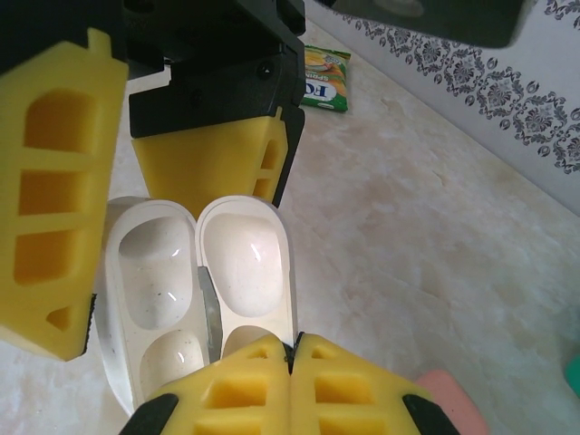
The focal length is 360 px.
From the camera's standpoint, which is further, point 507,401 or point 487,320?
point 487,320

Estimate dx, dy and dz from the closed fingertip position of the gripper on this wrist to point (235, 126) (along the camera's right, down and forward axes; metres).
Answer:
(-0.017, -0.064, 0.015)

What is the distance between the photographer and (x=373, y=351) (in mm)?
306

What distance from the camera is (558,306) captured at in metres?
0.359

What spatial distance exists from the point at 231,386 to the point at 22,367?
27.7 cm

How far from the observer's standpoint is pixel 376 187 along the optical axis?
0.431 meters

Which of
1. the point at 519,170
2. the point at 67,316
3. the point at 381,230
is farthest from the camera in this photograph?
the point at 519,170

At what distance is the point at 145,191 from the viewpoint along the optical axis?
37.9 cm

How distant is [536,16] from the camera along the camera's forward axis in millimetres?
407

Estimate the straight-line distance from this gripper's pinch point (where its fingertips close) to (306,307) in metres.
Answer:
0.234

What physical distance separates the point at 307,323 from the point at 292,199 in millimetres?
144

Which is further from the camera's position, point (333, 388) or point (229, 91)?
point (229, 91)

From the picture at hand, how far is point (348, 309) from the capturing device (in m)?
0.327

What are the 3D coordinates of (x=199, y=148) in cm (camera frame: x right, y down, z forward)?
(-2.9, -2.4, 11.6)

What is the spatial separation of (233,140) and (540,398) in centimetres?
34.7

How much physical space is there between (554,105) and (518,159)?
0.079 meters

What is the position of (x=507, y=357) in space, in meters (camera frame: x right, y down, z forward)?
(0.196, 0.123, 0.318)

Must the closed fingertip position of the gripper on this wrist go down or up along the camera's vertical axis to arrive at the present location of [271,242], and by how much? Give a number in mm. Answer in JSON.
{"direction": "up", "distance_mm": 31}

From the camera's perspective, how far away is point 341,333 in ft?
1.025

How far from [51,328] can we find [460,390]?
0.297 meters

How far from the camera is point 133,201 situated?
0.078 meters

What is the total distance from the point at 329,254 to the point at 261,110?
27.1 centimetres

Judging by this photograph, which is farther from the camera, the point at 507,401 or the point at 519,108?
the point at 519,108

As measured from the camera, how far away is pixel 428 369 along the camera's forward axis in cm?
30.2

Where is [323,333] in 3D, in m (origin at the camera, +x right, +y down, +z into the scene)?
(0.029, 0.098, 0.310)

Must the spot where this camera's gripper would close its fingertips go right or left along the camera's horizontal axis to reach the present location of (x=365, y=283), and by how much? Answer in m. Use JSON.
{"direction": "right", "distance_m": 0.073}

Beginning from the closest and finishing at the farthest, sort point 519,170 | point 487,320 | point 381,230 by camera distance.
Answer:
1. point 487,320
2. point 381,230
3. point 519,170
